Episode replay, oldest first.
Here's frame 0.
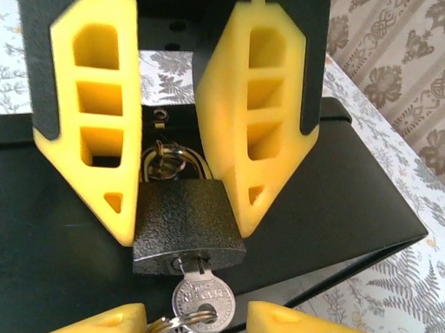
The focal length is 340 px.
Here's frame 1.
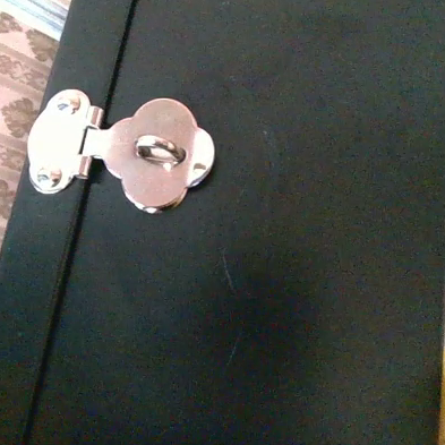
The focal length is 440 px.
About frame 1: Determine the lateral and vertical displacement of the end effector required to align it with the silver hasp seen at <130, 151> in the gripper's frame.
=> It needs 0.9 cm left and 4.3 cm up.
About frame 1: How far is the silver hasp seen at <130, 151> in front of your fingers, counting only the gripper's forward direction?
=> 1.2 cm or so.
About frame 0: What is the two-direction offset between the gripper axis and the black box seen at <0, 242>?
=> Move 5.9 cm left and 1.4 cm up to align with the black box seen at <0, 242>.
